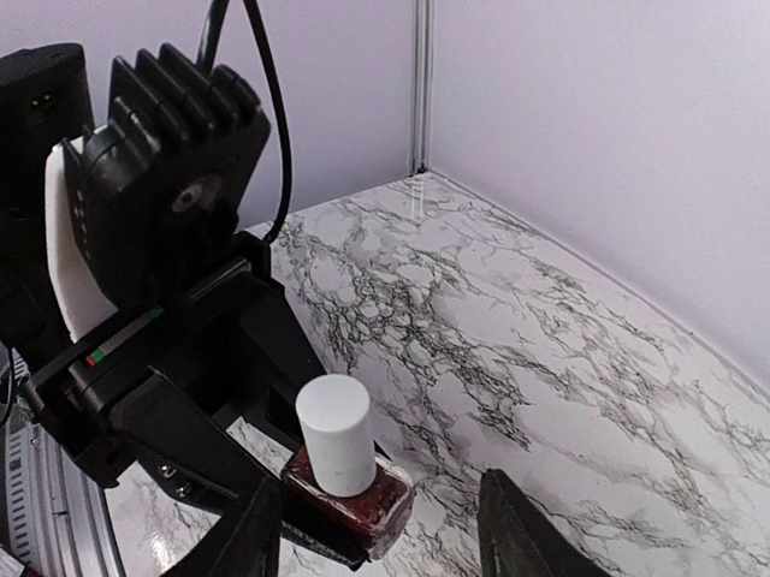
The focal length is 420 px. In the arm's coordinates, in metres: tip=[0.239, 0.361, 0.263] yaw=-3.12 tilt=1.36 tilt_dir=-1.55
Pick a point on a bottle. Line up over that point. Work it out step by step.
Bottle: at (359, 487)
Going straight down, the gripper lands at: (379, 495)
Offset right in the picture ≈ -0.005 m
Offset up in the picture ≈ 0.001 m
Picture right, in the arm's axes = (cos(yaw), sin(yaw)) = (cos(-3.12), sin(-3.12)) = (-1.000, -0.022)
Picture up, in the arm's axes = (-sin(yaw), cos(yaw)) = (0.022, -1.000)
Move = offset right × picture right + offset up × picture up = -0.005 × (-1.000, -0.022) + 0.001 × (0.022, -1.000) = (0.005, -0.001) m
Goal = tip + move = (0.239, 0.361) + (0.005, -0.001) = (0.244, 0.360) m
Length of the move = √(0.005² + (-0.001)²) = 0.005 m
Already lined up (within 0.02 m)? 0.005 < 0.02, so yes
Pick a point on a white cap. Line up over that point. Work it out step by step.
White cap: at (332, 403)
Going straight down, the gripper lands at: (379, 495)
Offset right in the picture ≈ -0.009 m
Offset up in the picture ≈ 0.008 m
Picture right, in the arm's axes = (cos(yaw), sin(yaw)) = (cos(-3.12), sin(-3.12)) = (-1.000, -0.022)
Picture up, in the arm's axes = (-sin(yaw), cos(yaw)) = (0.022, -1.000)
Move = offset right × picture right + offset up × picture up = -0.009 × (-1.000, -0.022) + 0.008 × (0.022, -1.000) = (0.009, -0.008) m
Goal = tip + move = (0.239, 0.361) + (0.009, -0.008) = (0.248, 0.353) m
Length of the move = √(0.009² + (-0.008)²) = 0.012 m
Already lined up (within 0.02 m)? 0.012 < 0.02, so yes
